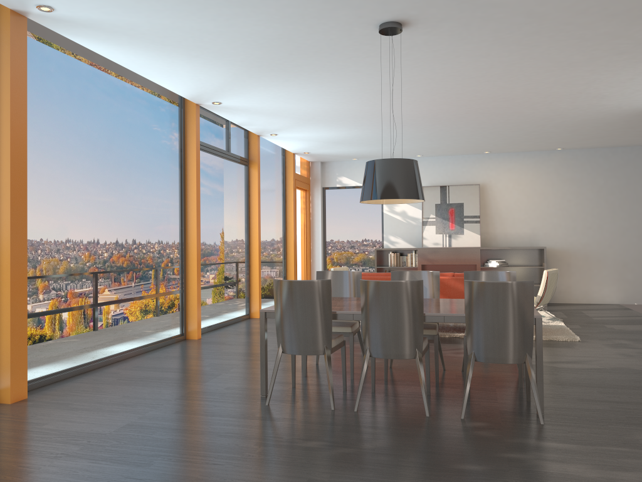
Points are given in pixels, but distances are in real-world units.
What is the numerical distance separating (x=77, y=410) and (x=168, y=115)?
13.5 feet

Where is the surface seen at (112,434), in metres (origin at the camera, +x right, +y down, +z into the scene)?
(-1.37, 1.30, 3.65)

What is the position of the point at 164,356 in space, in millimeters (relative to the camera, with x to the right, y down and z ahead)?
(-1765, 1353, 6273)

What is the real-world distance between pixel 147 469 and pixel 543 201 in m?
10.3

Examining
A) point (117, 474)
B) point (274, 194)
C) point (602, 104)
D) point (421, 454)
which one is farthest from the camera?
point (274, 194)

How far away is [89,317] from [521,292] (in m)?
4.15

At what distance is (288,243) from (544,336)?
18.8ft

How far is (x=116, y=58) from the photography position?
565 cm

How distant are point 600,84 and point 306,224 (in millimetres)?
7065

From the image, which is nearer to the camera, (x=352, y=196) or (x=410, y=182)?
(x=410, y=182)

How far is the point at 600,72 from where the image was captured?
6276 mm

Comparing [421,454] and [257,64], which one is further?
[257,64]

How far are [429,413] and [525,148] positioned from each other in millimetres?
8472

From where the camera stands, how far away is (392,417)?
12.9 feet

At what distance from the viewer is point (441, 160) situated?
12.1 meters

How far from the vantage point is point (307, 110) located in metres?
7.90

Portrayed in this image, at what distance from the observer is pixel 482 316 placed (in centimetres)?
390

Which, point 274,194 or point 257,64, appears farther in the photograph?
point 274,194

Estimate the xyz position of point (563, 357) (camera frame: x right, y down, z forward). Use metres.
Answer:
(2.61, 1.30, 5.97)

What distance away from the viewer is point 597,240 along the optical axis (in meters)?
11.2

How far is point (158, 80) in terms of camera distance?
6383mm

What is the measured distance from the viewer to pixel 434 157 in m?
12.1

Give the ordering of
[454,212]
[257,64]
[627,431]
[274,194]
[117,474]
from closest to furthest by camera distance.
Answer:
1. [117,474]
2. [627,431]
3. [257,64]
4. [274,194]
5. [454,212]
